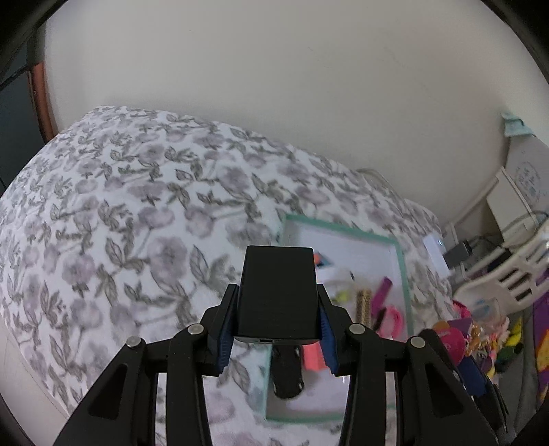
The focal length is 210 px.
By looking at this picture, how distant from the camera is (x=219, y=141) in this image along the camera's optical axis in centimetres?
44.7

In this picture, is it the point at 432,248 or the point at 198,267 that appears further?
the point at 432,248

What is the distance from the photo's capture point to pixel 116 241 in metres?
0.27

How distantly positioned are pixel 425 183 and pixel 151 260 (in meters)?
0.67

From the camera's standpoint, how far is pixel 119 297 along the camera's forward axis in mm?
225

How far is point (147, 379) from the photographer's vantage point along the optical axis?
2.10 inches

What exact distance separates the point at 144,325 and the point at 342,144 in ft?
1.83

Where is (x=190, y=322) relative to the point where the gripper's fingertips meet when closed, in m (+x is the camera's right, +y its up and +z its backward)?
(-0.105, -0.075, -0.107)

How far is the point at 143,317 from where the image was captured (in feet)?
0.73

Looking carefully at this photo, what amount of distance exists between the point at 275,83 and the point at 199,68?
0.713 feet

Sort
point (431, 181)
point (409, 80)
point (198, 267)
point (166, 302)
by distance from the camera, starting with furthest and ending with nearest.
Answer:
point (431, 181) → point (409, 80) → point (198, 267) → point (166, 302)

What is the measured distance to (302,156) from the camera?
0.47 meters

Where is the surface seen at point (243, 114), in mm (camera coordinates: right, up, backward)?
(-79, 321, -488)

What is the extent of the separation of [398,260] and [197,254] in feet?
1.14

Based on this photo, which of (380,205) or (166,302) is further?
(380,205)

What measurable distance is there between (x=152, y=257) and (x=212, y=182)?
0.575 feet

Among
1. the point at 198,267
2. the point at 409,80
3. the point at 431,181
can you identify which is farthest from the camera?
the point at 431,181

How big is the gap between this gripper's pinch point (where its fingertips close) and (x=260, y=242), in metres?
0.20

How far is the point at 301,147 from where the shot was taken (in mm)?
519

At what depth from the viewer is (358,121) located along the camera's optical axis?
426mm

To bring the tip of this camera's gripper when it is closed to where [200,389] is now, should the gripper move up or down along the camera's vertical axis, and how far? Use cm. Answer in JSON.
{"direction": "down", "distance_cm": 1.6}

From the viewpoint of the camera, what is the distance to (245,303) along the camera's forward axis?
0.321 feet

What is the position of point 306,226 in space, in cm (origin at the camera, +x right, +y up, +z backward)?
(5.4, 1.5, -34.8)

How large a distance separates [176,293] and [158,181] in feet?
0.73

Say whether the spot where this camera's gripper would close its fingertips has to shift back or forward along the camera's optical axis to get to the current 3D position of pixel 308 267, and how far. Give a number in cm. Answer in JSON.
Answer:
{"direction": "back", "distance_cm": 2.2}

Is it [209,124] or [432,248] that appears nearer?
[432,248]

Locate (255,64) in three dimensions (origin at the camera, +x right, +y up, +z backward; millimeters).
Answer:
(-44, 409, -379)
